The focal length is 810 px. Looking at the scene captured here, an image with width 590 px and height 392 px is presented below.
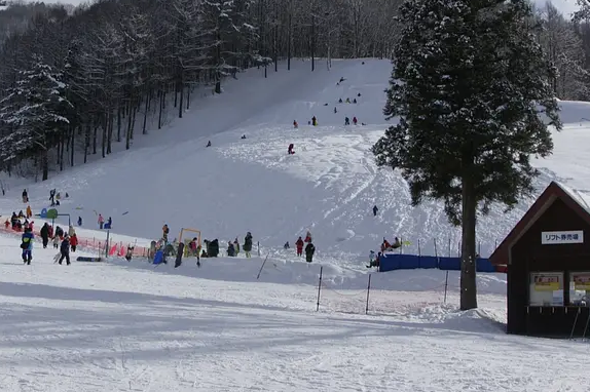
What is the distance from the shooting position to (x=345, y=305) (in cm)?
2607

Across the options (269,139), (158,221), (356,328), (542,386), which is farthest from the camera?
(269,139)

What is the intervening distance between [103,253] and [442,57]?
19.0m

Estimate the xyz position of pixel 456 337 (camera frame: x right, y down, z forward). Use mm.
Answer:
(3281, 2888, 17403)

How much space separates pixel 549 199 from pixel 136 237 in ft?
86.6

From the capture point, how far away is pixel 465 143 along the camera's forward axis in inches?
952

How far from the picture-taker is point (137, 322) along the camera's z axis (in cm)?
1543

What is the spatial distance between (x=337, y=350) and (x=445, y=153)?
472 inches

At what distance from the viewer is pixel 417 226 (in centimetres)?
4293

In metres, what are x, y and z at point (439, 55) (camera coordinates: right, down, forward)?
(4.18, -4.13, 24.19)

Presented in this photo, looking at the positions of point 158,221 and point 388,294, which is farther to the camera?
point 158,221

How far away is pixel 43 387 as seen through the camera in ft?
30.2

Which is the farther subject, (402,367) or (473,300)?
(473,300)

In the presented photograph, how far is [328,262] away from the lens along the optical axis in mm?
37045

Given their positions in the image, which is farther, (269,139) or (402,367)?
(269,139)

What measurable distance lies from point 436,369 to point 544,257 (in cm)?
1197

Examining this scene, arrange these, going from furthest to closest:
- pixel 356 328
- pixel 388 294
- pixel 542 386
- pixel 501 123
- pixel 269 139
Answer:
pixel 269 139, pixel 388 294, pixel 501 123, pixel 356 328, pixel 542 386

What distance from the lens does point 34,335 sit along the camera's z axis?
13.0 m

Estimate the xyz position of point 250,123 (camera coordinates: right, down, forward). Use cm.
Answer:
(-424, -679, 7561)

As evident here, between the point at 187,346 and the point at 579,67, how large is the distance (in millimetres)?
10673

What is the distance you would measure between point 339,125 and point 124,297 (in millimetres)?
50744

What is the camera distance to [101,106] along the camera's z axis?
77.7 metres

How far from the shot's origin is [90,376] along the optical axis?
33.0 ft
